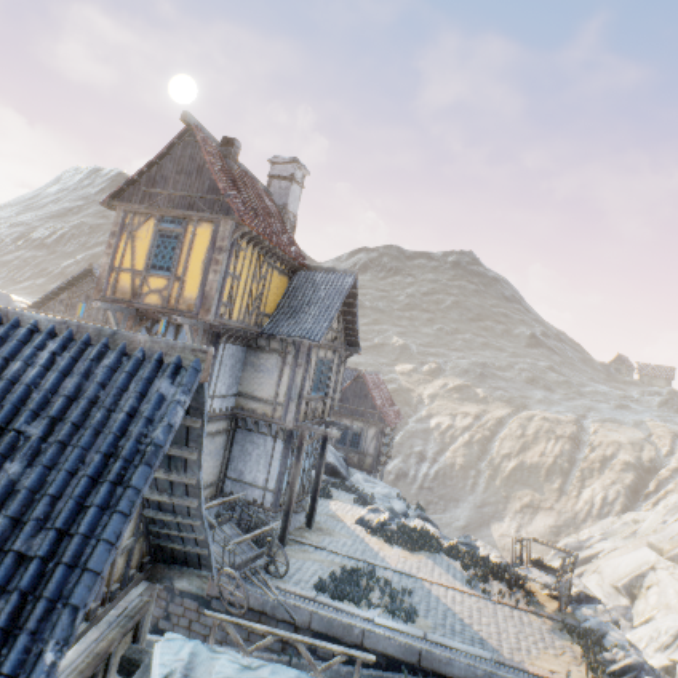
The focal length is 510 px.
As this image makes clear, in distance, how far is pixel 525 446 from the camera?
64.2m

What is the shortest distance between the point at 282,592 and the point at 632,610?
110 feet

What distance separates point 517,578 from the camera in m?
19.0

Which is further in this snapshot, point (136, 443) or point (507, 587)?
point (507, 587)

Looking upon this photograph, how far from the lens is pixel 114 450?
4.25 meters

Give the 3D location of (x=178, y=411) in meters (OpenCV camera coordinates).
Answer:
(-1.39, 0.60, 4.50)

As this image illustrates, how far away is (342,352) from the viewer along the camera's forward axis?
2225cm

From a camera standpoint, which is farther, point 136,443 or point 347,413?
point 347,413

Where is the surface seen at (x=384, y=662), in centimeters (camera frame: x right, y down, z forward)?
(114, 809, 1429)

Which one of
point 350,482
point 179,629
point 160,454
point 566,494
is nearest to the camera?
point 160,454

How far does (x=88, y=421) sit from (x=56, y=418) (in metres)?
0.25

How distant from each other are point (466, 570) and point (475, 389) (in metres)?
64.1

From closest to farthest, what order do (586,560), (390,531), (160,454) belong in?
(160,454)
(390,531)
(586,560)

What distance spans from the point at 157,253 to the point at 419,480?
48498mm

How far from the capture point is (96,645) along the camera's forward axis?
551 centimetres

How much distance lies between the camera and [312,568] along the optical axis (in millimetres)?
17342

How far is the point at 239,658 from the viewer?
6284 millimetres

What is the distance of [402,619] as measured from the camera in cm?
1521

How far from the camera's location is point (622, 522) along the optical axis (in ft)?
162

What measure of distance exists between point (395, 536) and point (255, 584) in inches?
302

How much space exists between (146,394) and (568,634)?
16.7m

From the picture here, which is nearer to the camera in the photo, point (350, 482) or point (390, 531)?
point (390, 531)

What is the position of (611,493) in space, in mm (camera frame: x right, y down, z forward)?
(27529, 15166, 54903)
